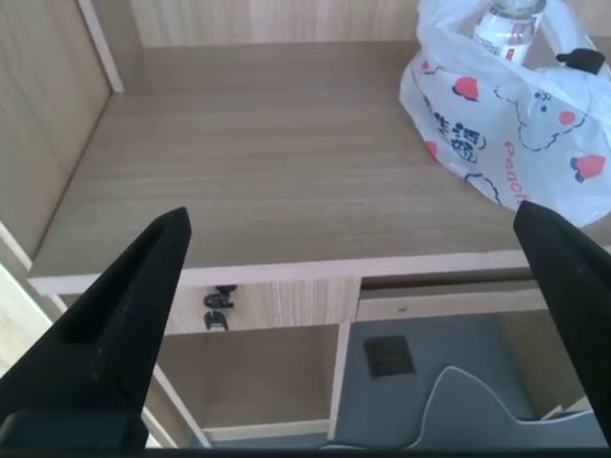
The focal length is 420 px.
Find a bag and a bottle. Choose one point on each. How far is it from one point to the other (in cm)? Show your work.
Bag: at (556, 140), depth ≈ 33.2 cm
Bottle: at (505, 29), depth ≈ 35.7 cm
Gap across the image ≈ 10.5 cm
Depth gap = 35.7 - 33.2 = 2.5 cm
Distance = sqrt(gap across the image^2 + depth gap^2) = sqrt(10.5^2 + 2.5^2) = 10.8 cm
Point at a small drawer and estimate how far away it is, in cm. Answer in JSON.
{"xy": [313, 303], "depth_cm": 44.6}
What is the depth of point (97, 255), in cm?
37.6
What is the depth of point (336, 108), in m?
0.528
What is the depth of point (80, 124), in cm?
46.7
